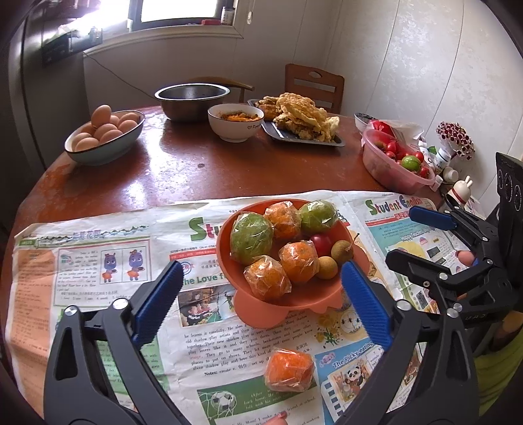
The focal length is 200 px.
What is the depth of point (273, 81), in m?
1.104
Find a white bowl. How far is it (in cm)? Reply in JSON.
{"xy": [233, 131], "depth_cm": 35.4}
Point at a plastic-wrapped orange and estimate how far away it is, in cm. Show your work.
Position in the image: (298, 257)
Opposite edges: (293, 242), (306, 282)
Size in pixels = √((306 − 293)² + (282 − 242)²) = 42 px
True size ≈ 4.1 cm
Distance from the camera = focal length × true size / size in pixels = 200 × 4.1 / 42 = 19.5 cm
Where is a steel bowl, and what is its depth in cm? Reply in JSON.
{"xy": [184, 102], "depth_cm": 36.1}
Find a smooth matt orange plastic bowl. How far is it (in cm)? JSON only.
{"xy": [318, 294], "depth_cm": 18.5}
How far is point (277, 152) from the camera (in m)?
0.390
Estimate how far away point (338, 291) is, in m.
0.176
